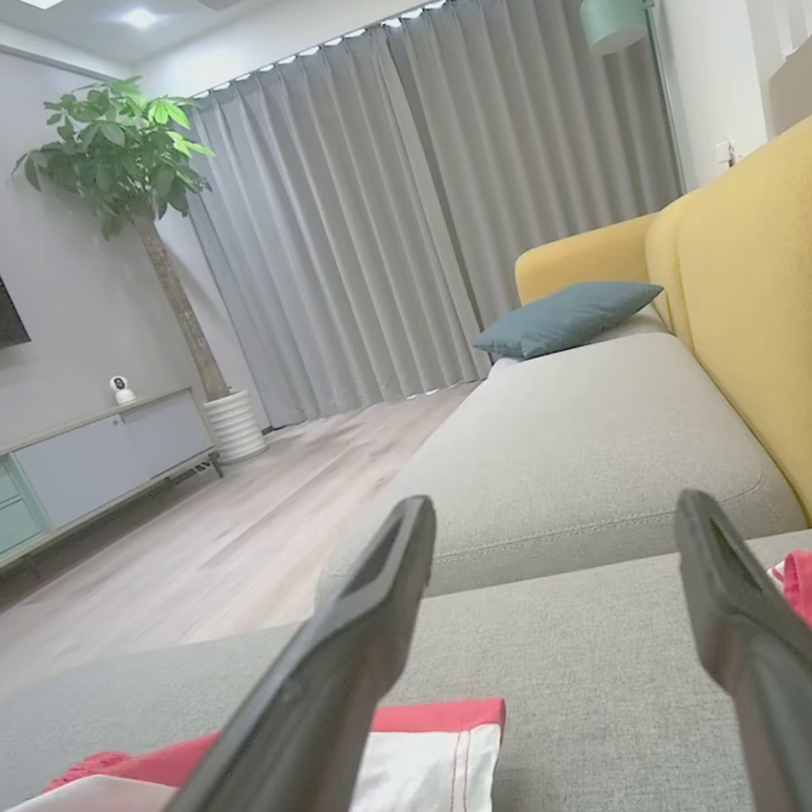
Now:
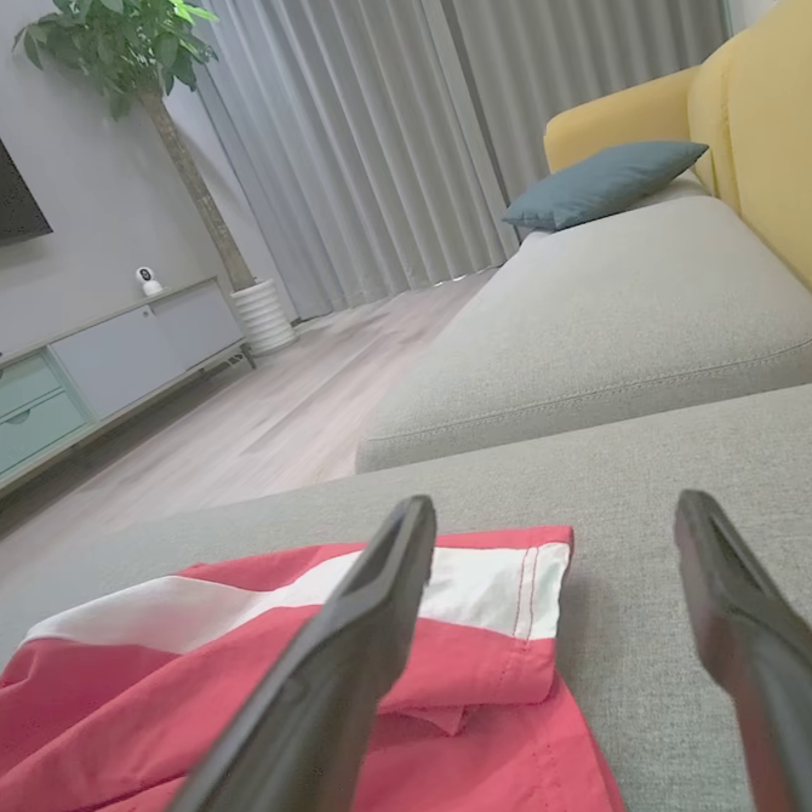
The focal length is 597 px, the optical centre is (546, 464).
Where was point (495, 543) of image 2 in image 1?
[431, 725]
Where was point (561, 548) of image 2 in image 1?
[493, 732]
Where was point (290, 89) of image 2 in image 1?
[278, 217]
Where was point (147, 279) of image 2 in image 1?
[120, 387]
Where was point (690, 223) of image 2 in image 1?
[645, 361]
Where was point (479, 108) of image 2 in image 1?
[455, 240]
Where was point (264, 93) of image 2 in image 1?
[254, 220]
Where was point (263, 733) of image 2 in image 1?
on the gripper
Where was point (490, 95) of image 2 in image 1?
[466, 229]
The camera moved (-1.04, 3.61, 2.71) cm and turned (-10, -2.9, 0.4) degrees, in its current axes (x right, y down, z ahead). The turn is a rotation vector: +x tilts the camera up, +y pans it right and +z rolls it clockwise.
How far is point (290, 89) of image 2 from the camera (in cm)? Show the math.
Match in image 1: (278, 217)
Lens distortion: small
Without the rotation = (278, 217) rotated by (10, 2.9, -0.4) degrees = (288, 94)
Shift in y = 94 - 89 = 5 px, too small to triangulate
Depth by eye ~ 341.8 cm
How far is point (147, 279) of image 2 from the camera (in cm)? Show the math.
Match in image 1: (120, 387)
Lens distortion: small
Without the rotation = (120, 387) rotated by (10, 2.9, -0.4) degrees = (148, 285)
Shift in y = 285 - 279 = 6 px, too small to triangulate
Depth by eye ~ 286.4 cm
